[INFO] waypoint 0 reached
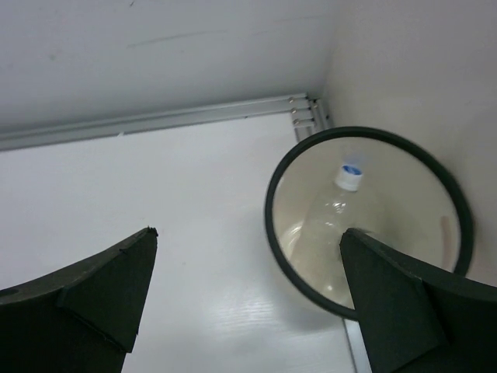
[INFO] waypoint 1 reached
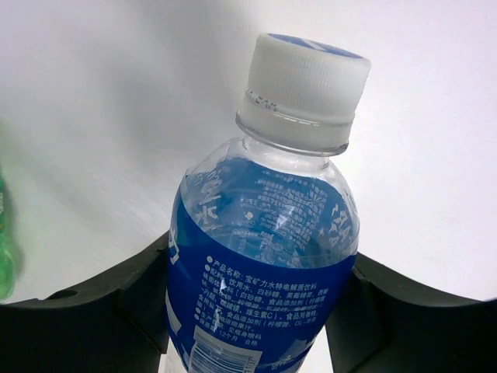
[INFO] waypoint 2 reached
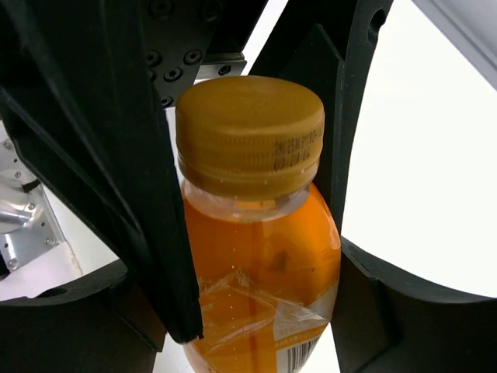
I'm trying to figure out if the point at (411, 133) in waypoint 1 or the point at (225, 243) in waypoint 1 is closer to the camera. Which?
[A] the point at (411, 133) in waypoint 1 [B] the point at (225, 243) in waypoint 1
B

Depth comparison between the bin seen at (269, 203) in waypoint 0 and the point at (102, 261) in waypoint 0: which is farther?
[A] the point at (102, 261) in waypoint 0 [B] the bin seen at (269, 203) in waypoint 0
B

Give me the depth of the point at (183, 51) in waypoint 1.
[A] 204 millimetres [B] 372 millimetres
A

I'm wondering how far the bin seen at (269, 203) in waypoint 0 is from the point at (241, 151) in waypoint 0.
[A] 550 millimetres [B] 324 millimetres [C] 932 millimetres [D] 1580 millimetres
B

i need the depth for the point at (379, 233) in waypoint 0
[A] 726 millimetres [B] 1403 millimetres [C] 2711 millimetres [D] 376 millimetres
D

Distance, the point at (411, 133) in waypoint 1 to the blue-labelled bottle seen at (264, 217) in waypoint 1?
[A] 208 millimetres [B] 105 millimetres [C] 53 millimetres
A

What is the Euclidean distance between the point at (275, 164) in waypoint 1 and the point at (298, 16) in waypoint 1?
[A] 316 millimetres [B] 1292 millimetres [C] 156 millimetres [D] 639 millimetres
C

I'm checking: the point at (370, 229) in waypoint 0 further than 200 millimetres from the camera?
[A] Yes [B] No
A

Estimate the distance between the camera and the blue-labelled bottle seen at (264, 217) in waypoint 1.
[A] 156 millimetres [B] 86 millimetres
B

